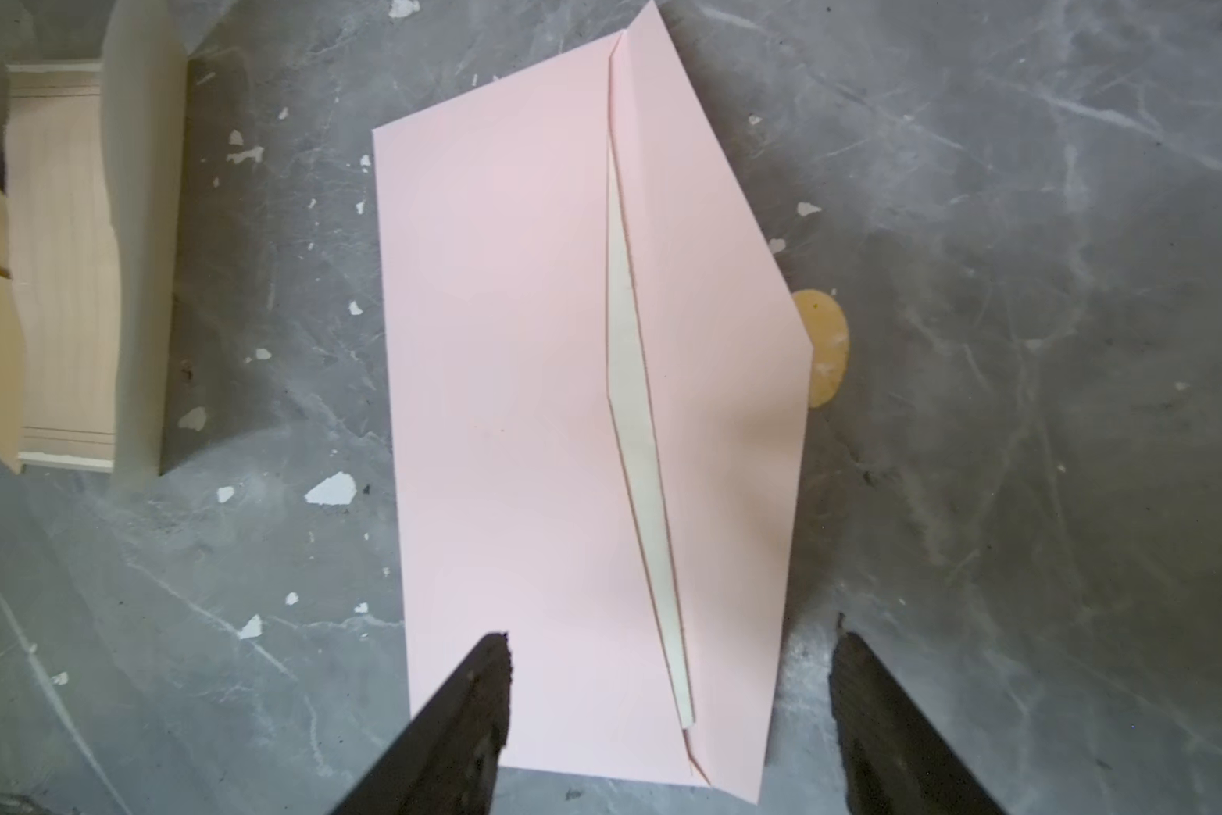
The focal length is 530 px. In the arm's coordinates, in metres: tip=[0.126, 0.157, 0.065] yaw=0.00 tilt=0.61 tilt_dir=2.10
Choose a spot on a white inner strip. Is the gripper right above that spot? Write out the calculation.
White inner strip: pixel (624, 342)
Spot straight below the gripper: (734, 562)
Error right in the picture ~ -0.035 m
Error up in the picture ~ 0.061 m
Picture right, in the arm's axes = (cos(yaw), sin(yaw)) = (cos(0.00), sin(0.00)) = (1.000, 0.000)
Picture up, in the arm's axes = (-sin(yaw), cos(yaw)) = (0.000, 1.000)
Move = error right * picture right + error up * picture up = -0.035 * (1.000, 0.000) + 0.061 * (0.000, 1.000) = (-0.035, 0.061) m
Goal = tip + move = (0.126, 0.157) + (-0.035, 0.061) = (0.091, 0.218) m
Distance to move = sqrt((-0.035)**2 + 0.061**2) = 0.070 m
Lined up (within 0.02 m)? 0.070 >= 0.02, so no
